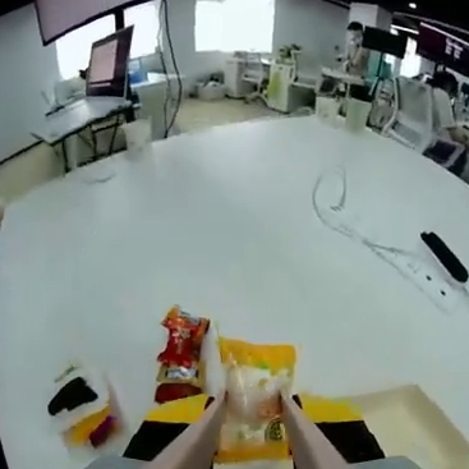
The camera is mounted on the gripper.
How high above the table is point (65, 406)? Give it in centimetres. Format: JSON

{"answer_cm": 4.3}

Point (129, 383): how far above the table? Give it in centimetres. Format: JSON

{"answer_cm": 0.0}

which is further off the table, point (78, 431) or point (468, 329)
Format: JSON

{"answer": "point (78, 431)"}

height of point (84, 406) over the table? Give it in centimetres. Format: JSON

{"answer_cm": 4.1}

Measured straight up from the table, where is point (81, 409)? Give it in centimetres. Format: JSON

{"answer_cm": 4.0}

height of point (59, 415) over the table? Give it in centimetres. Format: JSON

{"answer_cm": 4.0}

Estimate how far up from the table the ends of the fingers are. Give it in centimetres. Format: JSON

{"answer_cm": 12.4}

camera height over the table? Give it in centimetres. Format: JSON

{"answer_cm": 25.5}

